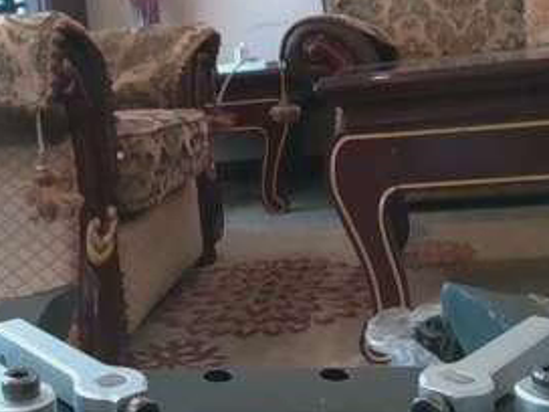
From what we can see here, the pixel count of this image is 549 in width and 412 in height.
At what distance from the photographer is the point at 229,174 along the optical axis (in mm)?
3512

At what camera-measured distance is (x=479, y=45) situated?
2.94 metres

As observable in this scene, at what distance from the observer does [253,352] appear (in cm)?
156.4

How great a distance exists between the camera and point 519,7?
3.01 m

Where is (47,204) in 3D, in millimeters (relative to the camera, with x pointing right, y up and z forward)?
(-335, 2, 1159)

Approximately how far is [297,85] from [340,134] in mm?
1281

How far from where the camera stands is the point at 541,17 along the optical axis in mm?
2895

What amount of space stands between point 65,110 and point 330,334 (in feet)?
2.28

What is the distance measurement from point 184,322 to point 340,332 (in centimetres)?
35.1

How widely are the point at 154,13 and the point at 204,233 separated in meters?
1.49

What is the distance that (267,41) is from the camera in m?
3.47

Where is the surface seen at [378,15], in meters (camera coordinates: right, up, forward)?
(0.403, 0.744, 3.072)

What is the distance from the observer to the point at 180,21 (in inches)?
137.90

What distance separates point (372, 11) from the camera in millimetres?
3073

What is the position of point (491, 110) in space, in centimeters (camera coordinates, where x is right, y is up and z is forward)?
(36.0, 16.2, 134.3)

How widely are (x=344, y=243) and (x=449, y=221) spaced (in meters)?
0.37

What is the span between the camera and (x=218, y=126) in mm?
2302
